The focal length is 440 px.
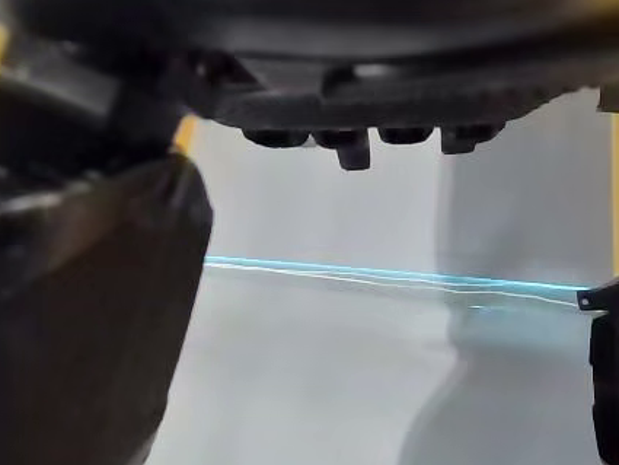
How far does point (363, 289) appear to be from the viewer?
3.245ft

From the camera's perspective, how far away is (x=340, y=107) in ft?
0.187

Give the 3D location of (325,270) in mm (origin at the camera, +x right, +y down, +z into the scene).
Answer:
(38, 91, 1038)

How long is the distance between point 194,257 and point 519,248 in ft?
3.033

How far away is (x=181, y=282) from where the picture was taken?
0.233 ft

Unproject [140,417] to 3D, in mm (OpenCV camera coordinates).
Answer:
(-26, 29, 72)

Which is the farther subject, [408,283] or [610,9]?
[408,283]

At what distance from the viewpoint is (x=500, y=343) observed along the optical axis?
85.7 centimetres

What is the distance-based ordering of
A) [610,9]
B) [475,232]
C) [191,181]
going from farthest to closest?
[475,232] → [191,181] → [610,9]

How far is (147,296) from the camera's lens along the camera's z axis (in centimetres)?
6.5

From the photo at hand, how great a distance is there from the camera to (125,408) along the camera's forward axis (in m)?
0.067

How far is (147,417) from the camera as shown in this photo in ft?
0.244

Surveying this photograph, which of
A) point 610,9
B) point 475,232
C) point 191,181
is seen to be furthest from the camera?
point 475,232

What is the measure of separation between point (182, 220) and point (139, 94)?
21 mm

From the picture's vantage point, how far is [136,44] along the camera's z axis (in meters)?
0.047

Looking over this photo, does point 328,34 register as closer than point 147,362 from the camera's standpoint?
Yes

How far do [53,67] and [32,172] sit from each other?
0.012 m

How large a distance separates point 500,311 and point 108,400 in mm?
917

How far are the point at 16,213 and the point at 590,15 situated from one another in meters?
0.059

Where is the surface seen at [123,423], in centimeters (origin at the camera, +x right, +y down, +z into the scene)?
(-2.8, 2.8, 6.8)

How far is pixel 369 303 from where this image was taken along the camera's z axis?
974mm

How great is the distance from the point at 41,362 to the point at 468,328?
92.2 cm

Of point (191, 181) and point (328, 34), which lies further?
point (191, 181)
